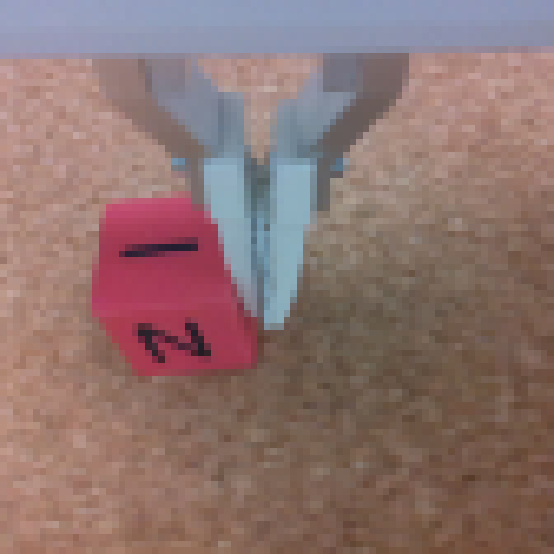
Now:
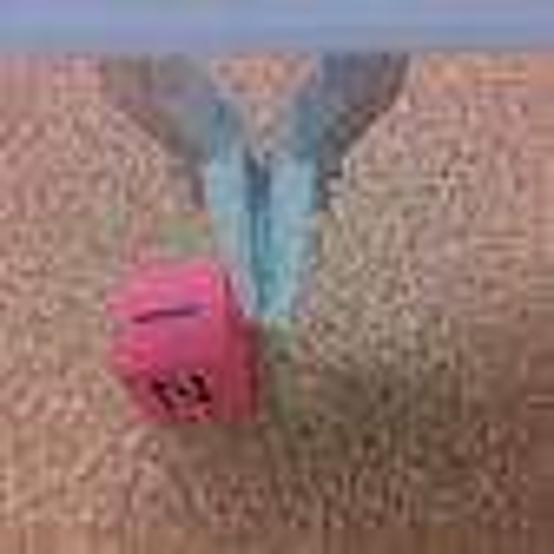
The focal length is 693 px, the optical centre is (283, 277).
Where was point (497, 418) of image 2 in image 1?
[92, 372]
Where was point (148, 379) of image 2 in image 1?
moved
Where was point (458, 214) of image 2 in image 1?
[63, 175]
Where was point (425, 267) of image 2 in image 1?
[27, 234]
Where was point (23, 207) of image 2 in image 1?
out of view
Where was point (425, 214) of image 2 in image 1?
[29, 181]
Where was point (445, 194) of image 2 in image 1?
[50, 157]
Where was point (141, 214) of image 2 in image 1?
out of view
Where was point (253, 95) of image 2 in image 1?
out of view
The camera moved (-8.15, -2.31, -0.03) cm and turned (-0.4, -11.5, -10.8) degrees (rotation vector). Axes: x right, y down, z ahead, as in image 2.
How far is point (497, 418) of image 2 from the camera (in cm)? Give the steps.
Match in image 1: (92, 372)
Lens distortion: small
Corrected for the turn = (92, 372) rotated by (0.4, 11.5, 10.8) degrees = (222, 340)
Parallax in x = 222 - 497 = -275 px
Pixels from centre = 222 - 283 = -61 px
Depth = (focal length * move right - pixels from centre * move ahead) / parallax = (693 * (-8.15) - (-61) * (-0.03)) / (-275) = (-5647.95 - 1.83) / (-275) = -5649.78 / (-275) = 20.5 cm
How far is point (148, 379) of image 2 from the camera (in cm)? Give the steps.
Match in image 1: it moved, so can't triangulate
Depth ~ 20.2 cm
